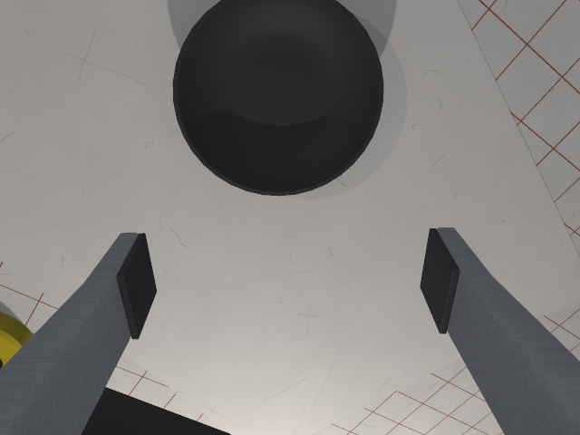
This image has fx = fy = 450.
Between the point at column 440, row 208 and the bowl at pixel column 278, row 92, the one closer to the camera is the bowl at pixel column 278, row 92.
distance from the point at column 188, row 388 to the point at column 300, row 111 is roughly 0.302 m
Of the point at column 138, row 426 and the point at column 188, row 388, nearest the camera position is the point at column 188, row 388.
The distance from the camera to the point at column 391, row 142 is 0.334 m.
